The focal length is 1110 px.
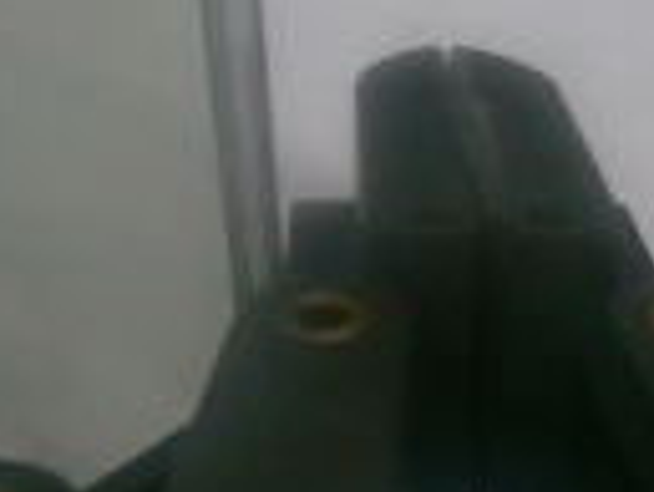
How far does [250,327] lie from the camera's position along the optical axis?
72mm

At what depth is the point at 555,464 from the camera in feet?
0.26

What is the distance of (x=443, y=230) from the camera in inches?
3.15

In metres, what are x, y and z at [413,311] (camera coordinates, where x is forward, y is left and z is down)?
(0.080, -0.006, 0.005)

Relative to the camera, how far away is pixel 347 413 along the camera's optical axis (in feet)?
0.21

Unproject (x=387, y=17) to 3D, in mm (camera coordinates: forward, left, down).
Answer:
(269, -15, -57)

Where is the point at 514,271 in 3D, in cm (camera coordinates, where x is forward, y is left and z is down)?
(7.8, -1.3, 0.2)

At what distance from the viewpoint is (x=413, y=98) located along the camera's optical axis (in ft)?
0.32

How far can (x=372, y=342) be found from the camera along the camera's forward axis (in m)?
0.07

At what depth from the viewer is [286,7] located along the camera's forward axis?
27.9cm

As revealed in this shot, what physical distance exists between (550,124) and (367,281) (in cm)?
2.7

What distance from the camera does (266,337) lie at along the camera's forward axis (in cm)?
7.1

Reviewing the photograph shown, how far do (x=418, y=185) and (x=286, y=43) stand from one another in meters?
0.19

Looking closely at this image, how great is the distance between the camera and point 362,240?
3.19 inches
